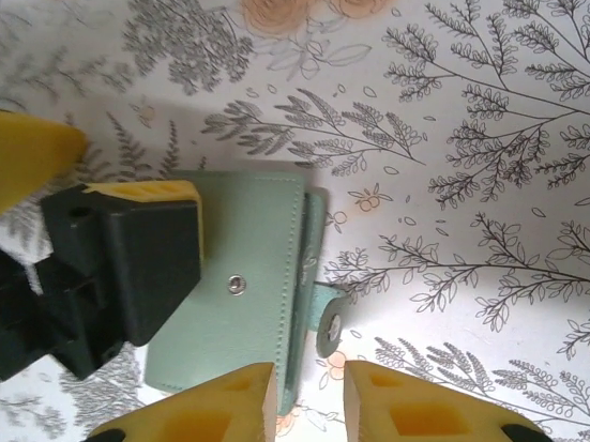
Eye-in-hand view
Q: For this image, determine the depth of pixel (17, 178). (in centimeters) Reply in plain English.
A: 21.5 cm or so.
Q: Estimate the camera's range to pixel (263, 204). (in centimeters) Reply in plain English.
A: Approximately 18.8 cm.
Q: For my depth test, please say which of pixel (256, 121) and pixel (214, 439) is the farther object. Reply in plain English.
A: Probably pixel (256, 121).
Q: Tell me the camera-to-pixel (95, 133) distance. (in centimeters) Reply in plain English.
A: Estimated at 23.9 cm.
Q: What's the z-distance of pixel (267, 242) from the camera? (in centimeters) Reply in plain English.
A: It's roughly 18.5 cm from the lens.
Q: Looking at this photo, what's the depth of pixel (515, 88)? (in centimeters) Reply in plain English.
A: 16.7 cm.
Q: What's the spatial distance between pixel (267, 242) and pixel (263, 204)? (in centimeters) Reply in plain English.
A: Somewhere around 1.7 cm.
